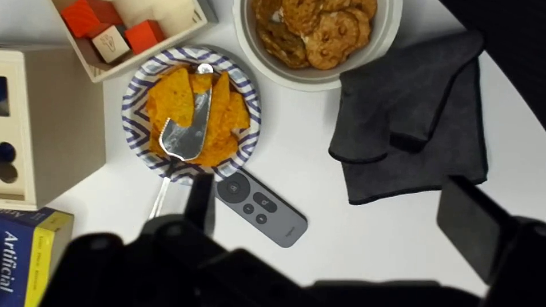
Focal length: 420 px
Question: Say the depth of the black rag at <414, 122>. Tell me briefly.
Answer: Somewhere near 451 mm.

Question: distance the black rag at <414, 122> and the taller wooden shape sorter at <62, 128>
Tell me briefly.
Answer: That's roughly 357 mm.

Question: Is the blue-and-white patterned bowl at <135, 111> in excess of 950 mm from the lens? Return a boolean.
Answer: False

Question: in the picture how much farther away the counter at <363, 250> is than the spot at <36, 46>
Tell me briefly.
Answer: 112 mm farther.

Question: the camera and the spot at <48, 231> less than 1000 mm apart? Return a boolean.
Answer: True

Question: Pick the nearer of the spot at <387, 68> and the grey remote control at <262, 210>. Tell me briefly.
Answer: the spot at <387, 68>

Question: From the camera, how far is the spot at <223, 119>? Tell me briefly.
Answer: Maybe 448 mm.

